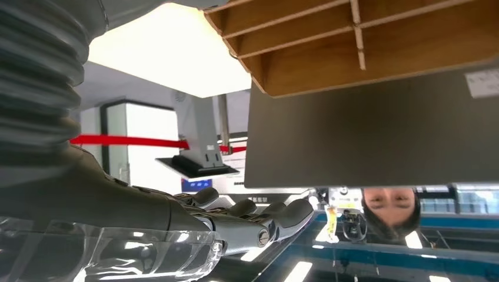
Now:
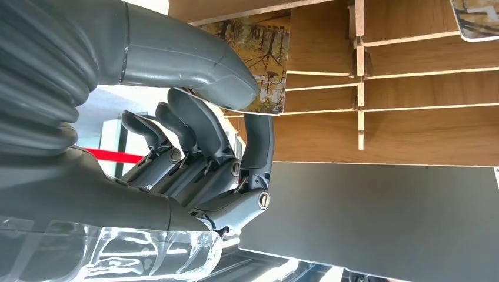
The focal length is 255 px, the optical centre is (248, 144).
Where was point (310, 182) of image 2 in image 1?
[302, 117]
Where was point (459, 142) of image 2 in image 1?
[434, 42]
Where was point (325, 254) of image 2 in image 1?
[324, 177]
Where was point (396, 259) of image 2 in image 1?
[387, 168]
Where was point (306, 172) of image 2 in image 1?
[297, 109]
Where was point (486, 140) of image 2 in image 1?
[457, 36]
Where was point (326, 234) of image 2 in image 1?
[323, 159]
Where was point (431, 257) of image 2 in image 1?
[417, 159]
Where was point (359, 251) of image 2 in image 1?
[354, 168]
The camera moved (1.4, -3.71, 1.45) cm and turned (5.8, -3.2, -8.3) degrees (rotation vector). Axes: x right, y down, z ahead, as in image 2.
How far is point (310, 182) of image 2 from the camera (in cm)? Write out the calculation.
Same point in image 1: (302, 117)
Lens distortion: small
Without the rotation = (302, 117) rotated by (-5.8, 3.2, 8.3) degrees = (318, 152)
Disparity in y = 152 − 182 = -30 px
Pixels from centre = 152 − 144 = 8 px
Depth = (focal length × move down − pixels from centre × move ahead) ÷ disparity = (255 × (-3.71) − 8 × 1.45) ÷ (-30) = (-946.05 − 11.6) ÷ (-30) = -957.65 ÷ (-30) = 31.9 cm
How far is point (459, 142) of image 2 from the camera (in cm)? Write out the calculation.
Same point in image 1: (434, 42)
Lens distortion: small
Without the rotation = (434, 42) rotated by (-5.8, 3.2, 8.3) degrees = (462, 96)
Disparity in y = 96 − 142 = -46 px
Pixels from centre = 96 − 144 = -48 px
Depth = (focal length × move down − pixels from centre × move ahead) ÷ disparity = (255 × (-3.71) − (-48) × 1.45) ÷ (-46) = (-946.05 − (-69.6)) ÷ (-46) = -876.45 ÷ (-46) = 19.1 cm
